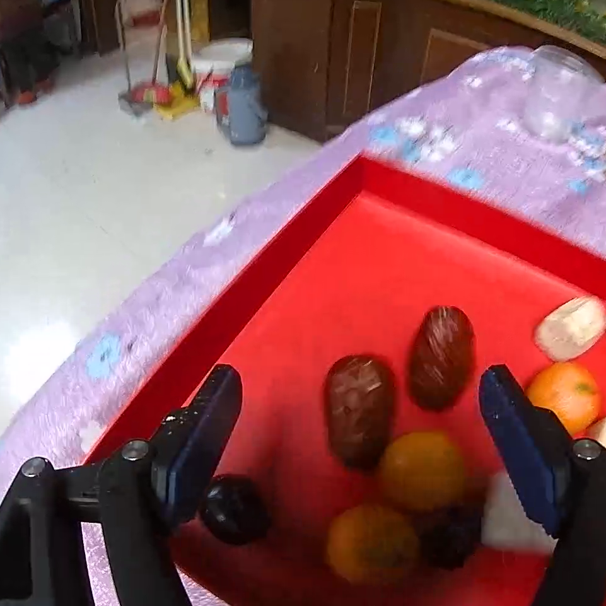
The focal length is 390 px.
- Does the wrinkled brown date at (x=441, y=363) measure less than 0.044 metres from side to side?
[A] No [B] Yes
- B
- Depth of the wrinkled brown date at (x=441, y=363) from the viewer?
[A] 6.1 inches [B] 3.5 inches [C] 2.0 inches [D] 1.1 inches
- A
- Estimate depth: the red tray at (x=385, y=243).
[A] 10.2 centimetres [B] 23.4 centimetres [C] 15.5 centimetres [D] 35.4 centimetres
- B
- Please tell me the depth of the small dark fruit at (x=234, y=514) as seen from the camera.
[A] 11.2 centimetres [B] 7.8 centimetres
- A
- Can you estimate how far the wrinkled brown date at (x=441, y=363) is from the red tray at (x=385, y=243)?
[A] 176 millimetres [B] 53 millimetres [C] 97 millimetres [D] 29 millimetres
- C
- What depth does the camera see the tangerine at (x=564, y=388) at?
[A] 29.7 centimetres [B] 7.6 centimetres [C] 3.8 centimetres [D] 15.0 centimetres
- D
